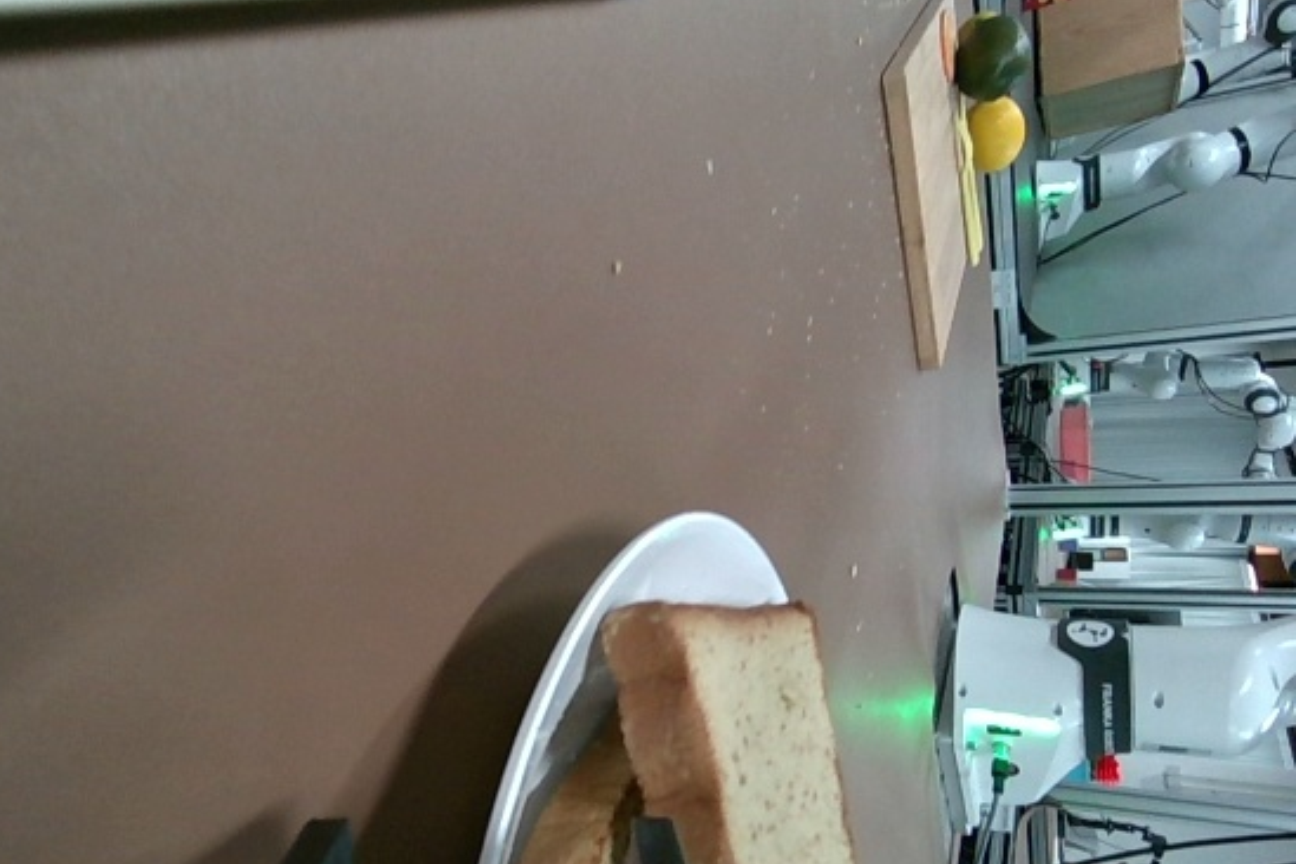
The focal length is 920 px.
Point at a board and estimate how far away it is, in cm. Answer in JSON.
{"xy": [921, 97], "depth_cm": 70.7}
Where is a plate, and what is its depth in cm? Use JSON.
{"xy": [695, 558], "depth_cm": 25.4}
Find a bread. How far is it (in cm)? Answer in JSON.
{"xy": [725, 721], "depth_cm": 20.9}
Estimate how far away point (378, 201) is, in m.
0.19
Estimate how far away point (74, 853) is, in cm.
13.0
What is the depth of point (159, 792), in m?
0.14
